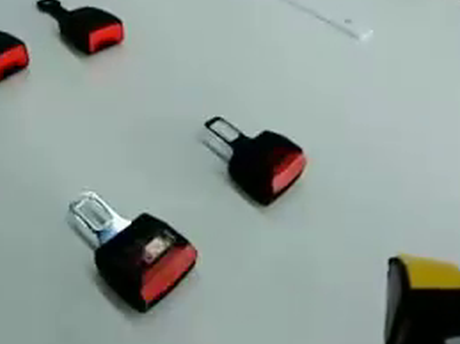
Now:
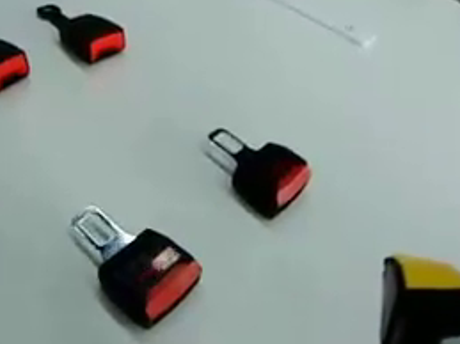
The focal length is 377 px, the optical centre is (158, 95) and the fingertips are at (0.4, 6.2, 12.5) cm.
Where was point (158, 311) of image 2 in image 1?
[154, 295]
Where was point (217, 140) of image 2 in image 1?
[213, 128]
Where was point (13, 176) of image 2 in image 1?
[12, 164]
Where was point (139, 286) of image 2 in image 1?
[135, 270]
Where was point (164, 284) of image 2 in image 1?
[159, 268]
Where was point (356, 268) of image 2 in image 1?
[352, 257]
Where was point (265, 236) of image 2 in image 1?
[261, 223]
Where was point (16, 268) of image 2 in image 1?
[15, 254]
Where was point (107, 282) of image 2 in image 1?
[104, 267]
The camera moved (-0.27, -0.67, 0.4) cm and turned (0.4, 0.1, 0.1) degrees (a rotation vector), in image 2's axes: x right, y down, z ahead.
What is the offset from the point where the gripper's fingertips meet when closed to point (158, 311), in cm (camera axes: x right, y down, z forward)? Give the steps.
Same point in image 1: (154, 295)
Lens distortion: too large to triangulate
Depth by eye ~ 18.8 cm
Right of the camera ~ 0.0 cm
Down from the camera ~ 12.3 cm
From the fingertips = (right, down, depth) - fingertips = (0.0, 12.3, 18.8) - (0.4, 6.2, 12.5) = (-0.4, 6.1, 6.3) cm
Would the fingertips close on that exact spot? no
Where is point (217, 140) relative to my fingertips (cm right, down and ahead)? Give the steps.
Same point in image 1: (213, 128)
Lens distortion: small
Without the rotation = (213, 128) rotated by (-0.4, -0.1, -0.1) degrees = (212, 131)
Disparity in y = 131 - 140 = -9 px, too small to triangulate
Depth by eye ~ 31.2 cm
Right of the camera ~ 4.9 cm
Down from the camera ~ 3.9 cm
From the fingertips = (right, down, depth) - fingertips = (4.9, 3.9, 31.2) - (0.4, 6.2, 12.5) = (4.5, -2.3, 18.7) cm
Would the fingertips close on that exact spot? no
